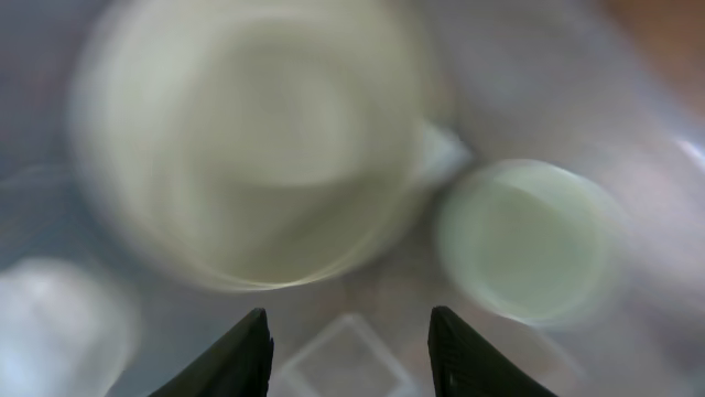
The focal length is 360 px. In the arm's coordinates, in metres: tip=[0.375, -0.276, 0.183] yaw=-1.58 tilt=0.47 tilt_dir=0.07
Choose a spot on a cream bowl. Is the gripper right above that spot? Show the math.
Cream bowl: pixel (255, 145)
Going straight down, the gripper lands at: (360, 257)
Gap right in the image ≈ -0.079 m
Gap up in the image ≈ 0.075 m
Image right, in the arm's axes = (cos(yaw), sin(yaw)) = (cos(-1.58), sin(-1.58)) = (-0.009, -1.000)
Image up, in the arm's axes = (-sin(yaw), cos(yaw)) = (1.000, -0.009)
Move = gap right · image right + gap up · image up = -0.079 · (-0.009, -1.000) + 0.075 · (1.000, -0.009) = (0.076, 0.078) m
Target = tip + move = (0.375, -0.276) + (0.076, 0.078) = (0.451, -0.198) m
Length of the move = √(0.076² + 0.078²) = 0.109 m
Lined up (within 0.02 m)? 0.109 ≥ 0.02, so no
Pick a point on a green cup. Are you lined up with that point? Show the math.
Green cup: pixel (529, 243)
Going straight down, the gripper lands at: (360, 257)
Gap right in the image ≈ 0.132 m
Gap up in the image ≈ 0.003 m
Image right, in the arm's axes = (cos(yaw), sin(yaw)) = (cos(-1.58), sin(-1.58)) = (-0.009, -1.000)
Image up, in the arm's axes = (-sin(yaw), cos(yaw)) = (1.000, -0.009)
Move = gap right · image right + gap up · image up = 0.132 · (-0.009, -1.000) + 0.003 · (1.000, -0.009) = (0.002, -0.132) m
Target = tip + move = (0.375, -0.276) + (0.002, -0.132) = (0.377, -0.408) m
Length of the move = √(0.002² + (-0.132)²) = 0.132 m
Lined up (within 0.02 m)? 0.132 ≥ 0.02, so no
